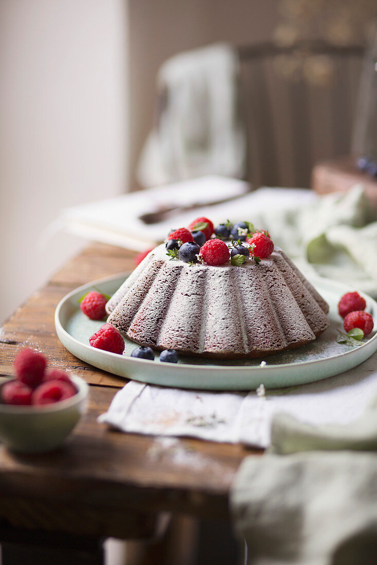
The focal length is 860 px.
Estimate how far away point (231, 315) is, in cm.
72.8
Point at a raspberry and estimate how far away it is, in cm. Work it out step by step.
Location: (52, 392)
Endpoints: (32, 397), (74, 388)
Size in pixels = sqrt((74 - 32)^2 + (397 - 388)^2) = 43 px
Physical size ≈ 3.0 cm
Depth = focal length * physical size / size in pixels = 860 * 3.0 / 43 = 60.0 cm
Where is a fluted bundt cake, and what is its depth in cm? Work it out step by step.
Location: (218, 306)
Endpoints: (108, 303), (327, 310)
Size in pixels = sqrt((327 - 108)^2 + (310 - 303)^2) = 219 px
Physical size ≈ 19.0 cm
Depth = focal length * physical size / size in pixels = 860 * 19.0 / 219 = 74.6 cm
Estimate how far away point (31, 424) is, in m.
0.581
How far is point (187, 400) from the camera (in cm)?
66.6
